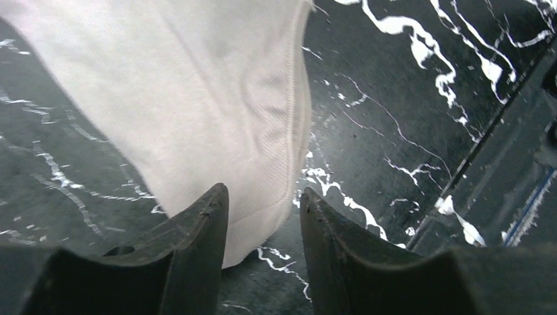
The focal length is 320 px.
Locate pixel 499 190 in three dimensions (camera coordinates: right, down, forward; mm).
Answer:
(169, 25, 248)

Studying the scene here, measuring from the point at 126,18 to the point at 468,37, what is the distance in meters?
0.23

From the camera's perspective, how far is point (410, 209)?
0.747 feet

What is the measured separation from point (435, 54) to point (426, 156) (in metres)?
0.07

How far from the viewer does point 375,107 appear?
8.66 inches

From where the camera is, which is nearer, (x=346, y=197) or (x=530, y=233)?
(x=346, y=197)

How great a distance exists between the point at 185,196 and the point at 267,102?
0.07m

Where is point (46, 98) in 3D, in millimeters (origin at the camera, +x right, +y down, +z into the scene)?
(-128, -32, 170)

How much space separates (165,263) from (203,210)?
47 millimetres

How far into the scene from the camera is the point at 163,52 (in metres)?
0.18

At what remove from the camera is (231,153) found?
0.20m

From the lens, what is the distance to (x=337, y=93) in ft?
0.70

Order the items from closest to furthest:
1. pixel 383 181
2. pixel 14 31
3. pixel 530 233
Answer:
pixel 14 31, pixel 383 181, pixel 530 233

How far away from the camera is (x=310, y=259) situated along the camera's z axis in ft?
0.39

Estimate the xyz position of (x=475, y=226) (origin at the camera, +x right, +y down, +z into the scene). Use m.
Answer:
(0.147, 0.051, 0.243)

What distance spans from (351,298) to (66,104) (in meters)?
0.18

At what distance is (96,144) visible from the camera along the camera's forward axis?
17.7cm

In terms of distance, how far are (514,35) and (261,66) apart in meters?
0.20

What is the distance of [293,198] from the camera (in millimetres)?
201

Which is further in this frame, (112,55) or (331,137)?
(331,137)

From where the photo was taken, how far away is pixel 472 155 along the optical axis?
0.24 metres

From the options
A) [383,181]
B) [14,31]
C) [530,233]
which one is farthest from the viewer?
[530,233]
